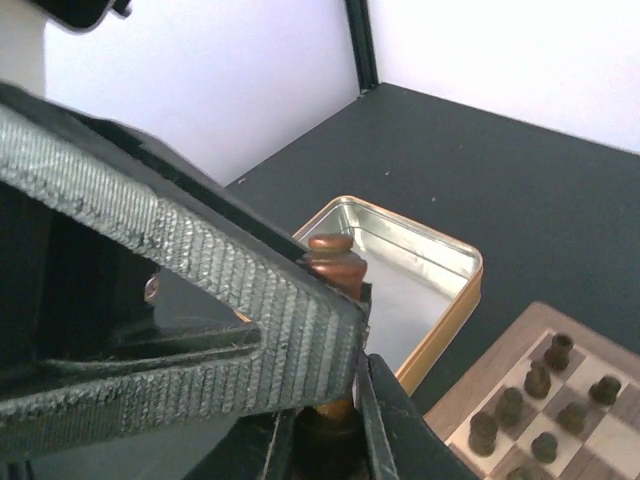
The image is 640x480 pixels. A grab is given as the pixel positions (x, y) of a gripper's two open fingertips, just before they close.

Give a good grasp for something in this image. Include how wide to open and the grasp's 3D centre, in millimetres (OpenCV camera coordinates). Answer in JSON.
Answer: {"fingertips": [[602, 417], [604, 373]], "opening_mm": 33, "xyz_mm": [203, 108, 273]}

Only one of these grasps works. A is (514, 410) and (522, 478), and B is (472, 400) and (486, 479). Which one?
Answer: B

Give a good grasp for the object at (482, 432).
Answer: [[453, 428], [512, 447]]

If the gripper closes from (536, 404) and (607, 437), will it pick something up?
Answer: No

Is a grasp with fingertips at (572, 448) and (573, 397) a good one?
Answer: Yes

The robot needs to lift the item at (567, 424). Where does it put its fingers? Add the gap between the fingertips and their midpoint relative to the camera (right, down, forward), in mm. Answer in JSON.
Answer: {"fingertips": [[566, 447], [576, 397]], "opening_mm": 37, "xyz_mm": [177, 125, 267]}

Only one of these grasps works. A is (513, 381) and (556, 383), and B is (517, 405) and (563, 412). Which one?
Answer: A

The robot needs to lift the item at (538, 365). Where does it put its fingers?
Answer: [[513, 365], [559, 410]]

